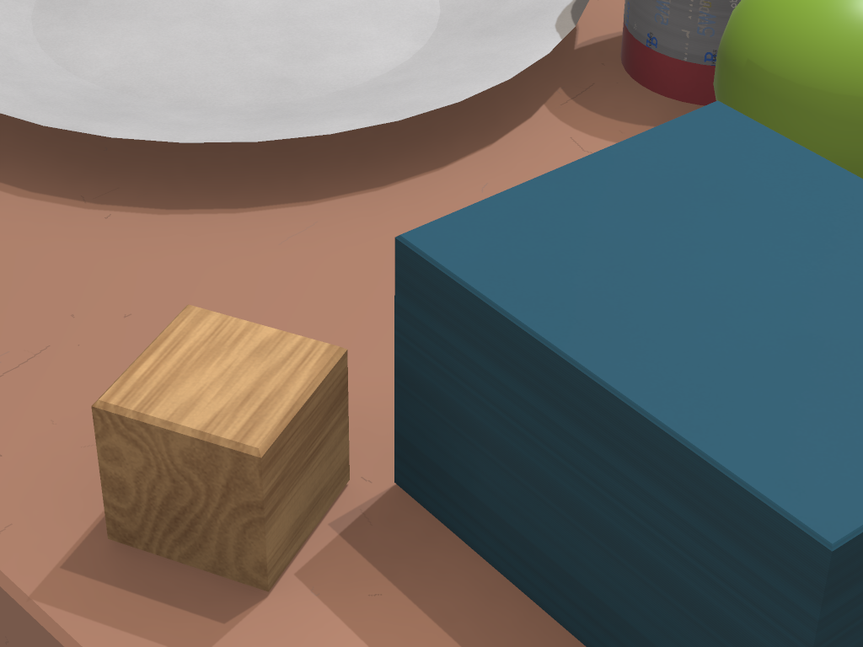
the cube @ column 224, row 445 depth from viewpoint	15.3 inches
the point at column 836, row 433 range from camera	13.5 inches
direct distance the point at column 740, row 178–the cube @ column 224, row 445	5.3 inches
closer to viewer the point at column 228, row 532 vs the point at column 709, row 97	the point at column 228, row 532
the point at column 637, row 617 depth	14.8 inches
